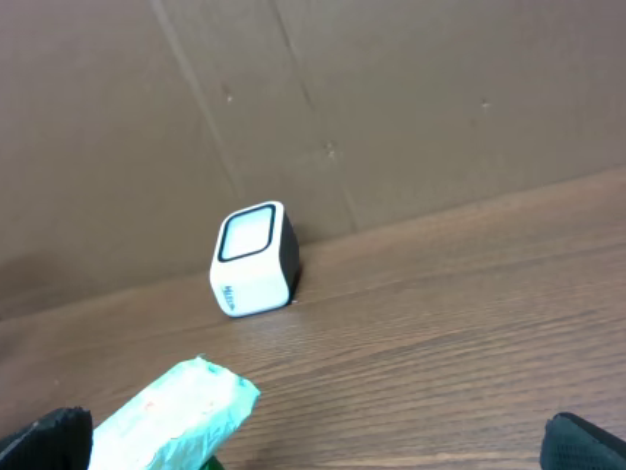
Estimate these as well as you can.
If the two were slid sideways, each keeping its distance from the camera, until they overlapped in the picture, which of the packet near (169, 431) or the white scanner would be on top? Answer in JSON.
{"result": "the packet"}
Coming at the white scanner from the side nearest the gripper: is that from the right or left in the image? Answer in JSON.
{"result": "right"}
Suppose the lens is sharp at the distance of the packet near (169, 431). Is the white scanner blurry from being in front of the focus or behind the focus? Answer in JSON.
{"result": "behind the focus"}
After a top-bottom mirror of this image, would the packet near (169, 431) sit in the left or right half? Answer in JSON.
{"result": "left"}
